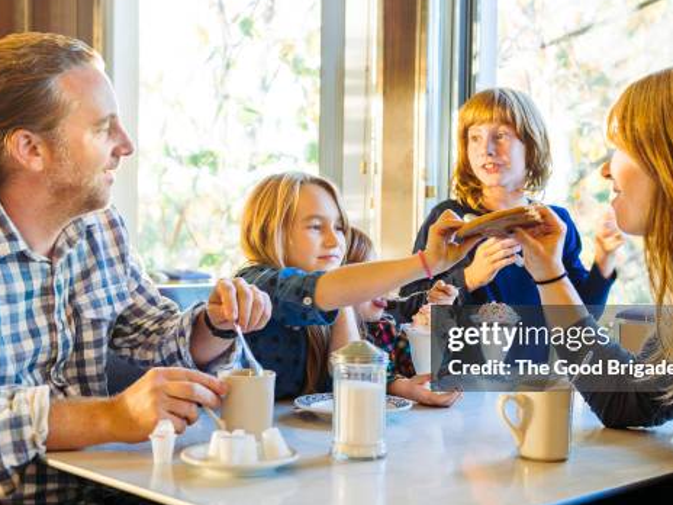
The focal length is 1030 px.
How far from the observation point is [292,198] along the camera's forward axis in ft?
6.66

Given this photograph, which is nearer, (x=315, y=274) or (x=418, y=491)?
(x=418, y=491)

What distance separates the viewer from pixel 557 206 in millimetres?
2819

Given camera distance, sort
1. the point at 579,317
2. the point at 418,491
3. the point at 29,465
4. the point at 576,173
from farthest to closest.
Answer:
the point at 576,173
the point at 579,317
the point at 29,465
the point at 418,491

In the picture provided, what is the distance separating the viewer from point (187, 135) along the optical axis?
3587mm

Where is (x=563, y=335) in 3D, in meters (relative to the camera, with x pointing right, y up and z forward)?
(0.38, -0.14, 1.74)

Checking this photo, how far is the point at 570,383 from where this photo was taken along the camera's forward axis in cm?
143

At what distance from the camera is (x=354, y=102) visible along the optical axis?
3.30 metres

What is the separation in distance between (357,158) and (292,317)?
1.55 meters

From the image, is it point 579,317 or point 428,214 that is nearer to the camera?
point 579,317

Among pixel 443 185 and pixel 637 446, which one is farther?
pixel 443 185

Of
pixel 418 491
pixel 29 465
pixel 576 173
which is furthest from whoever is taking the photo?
pixel 576 173

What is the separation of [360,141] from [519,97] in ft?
2.32

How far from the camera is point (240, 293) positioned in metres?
1.67

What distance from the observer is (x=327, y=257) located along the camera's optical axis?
6.73ft

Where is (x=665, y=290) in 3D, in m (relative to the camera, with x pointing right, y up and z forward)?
(0.46, -0.05, 1.45)

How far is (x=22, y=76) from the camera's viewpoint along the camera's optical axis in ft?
5.49

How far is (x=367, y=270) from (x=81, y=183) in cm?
51

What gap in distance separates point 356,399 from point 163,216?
2.32 m

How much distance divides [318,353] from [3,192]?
2.08 feet

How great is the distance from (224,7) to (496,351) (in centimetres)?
184

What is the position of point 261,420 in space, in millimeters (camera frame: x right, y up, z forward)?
(-104, -234, 1440)

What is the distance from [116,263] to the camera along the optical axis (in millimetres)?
1825
